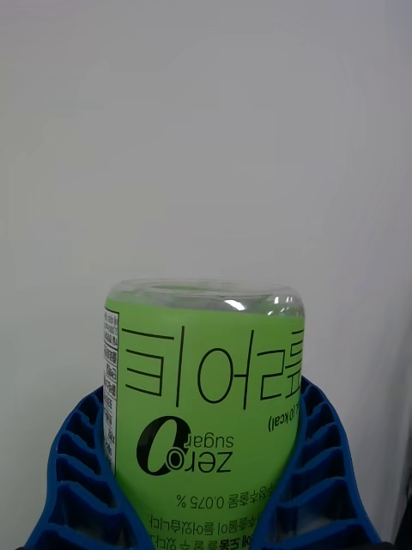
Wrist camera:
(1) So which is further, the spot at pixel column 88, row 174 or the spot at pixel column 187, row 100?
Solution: the spot at pixel column 187, row 100
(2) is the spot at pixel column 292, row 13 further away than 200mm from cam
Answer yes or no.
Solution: yes
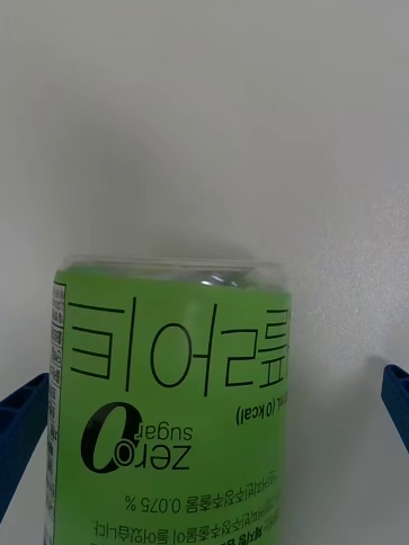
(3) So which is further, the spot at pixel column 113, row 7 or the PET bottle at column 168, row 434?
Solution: the spot at pixel column 113, row 7
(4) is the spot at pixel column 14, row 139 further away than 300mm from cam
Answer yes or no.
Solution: no
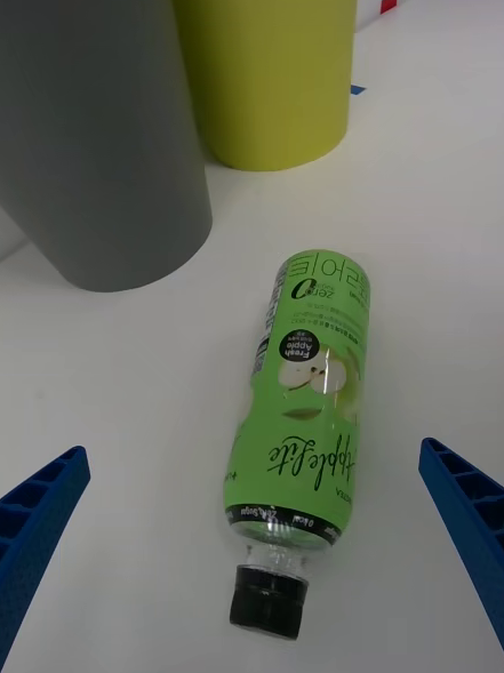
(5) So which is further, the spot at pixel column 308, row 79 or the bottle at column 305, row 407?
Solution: the spot at pixel column 308, row 79
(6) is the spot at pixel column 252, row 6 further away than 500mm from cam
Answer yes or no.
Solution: no
